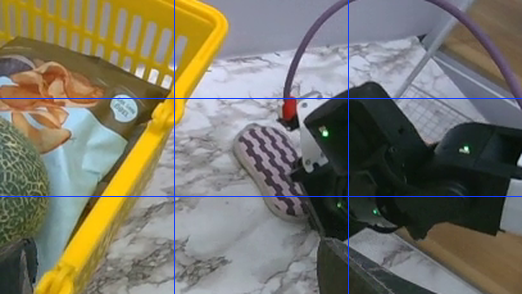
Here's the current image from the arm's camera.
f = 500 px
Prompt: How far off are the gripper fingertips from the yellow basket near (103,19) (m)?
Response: 0.408 m.

